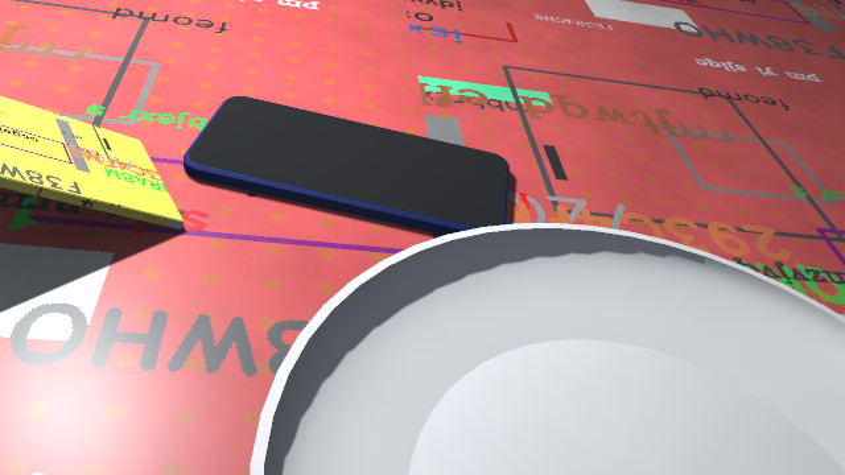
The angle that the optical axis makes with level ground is 37 deg.
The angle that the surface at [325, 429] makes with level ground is 22 deg.
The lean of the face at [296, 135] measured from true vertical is 90 deg.
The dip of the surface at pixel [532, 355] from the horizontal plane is 0 deg.
